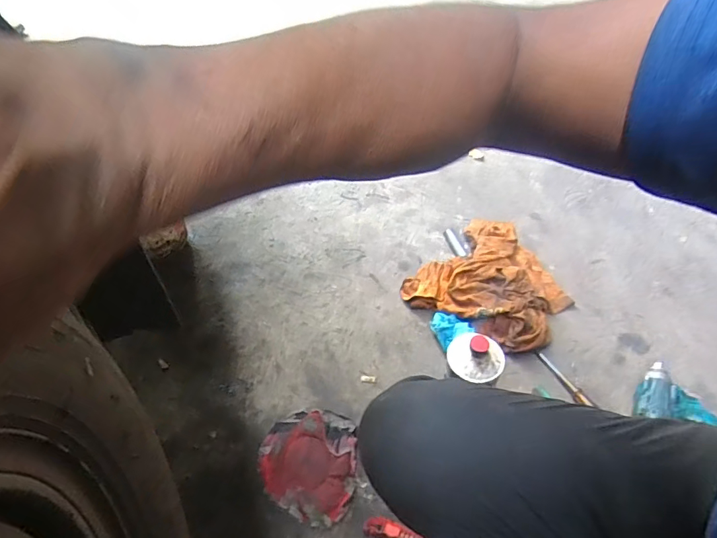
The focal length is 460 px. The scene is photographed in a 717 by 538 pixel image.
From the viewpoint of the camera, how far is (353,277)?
105.2 centimetres

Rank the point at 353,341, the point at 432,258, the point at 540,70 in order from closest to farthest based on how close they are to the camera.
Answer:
the point at 540,70, the point at 353,341, the point at 432,258

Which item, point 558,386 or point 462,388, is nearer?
point 462,388

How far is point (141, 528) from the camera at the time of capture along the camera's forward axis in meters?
0.474

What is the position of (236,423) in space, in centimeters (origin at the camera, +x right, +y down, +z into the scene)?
(-22.2, 28.1, 83.2)

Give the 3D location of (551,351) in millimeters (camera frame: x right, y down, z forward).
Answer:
(382, 164, 895)

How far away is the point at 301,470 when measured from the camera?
0.761m

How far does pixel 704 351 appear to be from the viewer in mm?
887

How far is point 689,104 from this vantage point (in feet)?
0.644

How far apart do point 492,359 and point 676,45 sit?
0.546 metres

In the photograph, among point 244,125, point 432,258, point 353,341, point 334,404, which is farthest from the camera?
point 432,258

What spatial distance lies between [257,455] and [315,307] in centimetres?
33.2

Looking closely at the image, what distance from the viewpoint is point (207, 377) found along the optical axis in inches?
35.18

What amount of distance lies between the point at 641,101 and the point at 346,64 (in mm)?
135

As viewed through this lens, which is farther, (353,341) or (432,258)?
(432,258)

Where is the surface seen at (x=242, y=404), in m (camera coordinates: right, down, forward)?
(-0.215, 0.253, 0.853)

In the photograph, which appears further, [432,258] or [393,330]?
[432,258]

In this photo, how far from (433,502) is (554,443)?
11.1 cm

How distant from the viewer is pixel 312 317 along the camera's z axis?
0.982m

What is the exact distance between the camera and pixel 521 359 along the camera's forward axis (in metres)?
0.889

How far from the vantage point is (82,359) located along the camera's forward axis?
1.361 feet

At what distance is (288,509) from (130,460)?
0.337 m

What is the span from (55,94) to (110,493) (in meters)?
0.443
